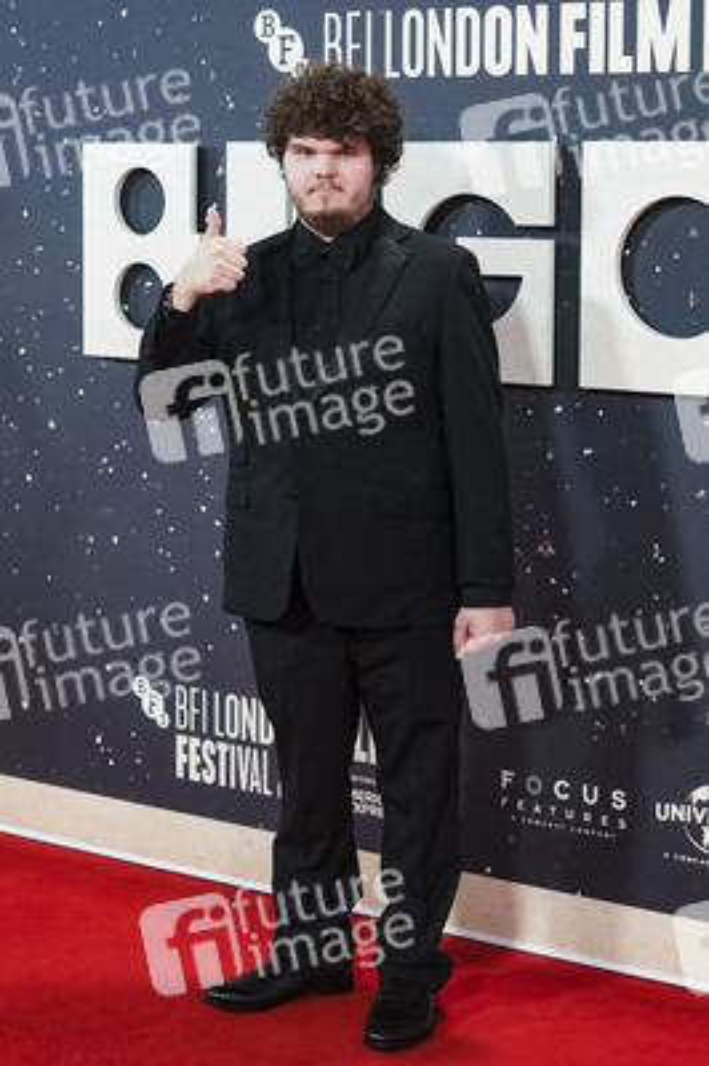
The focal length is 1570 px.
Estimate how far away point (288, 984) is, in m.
3.10
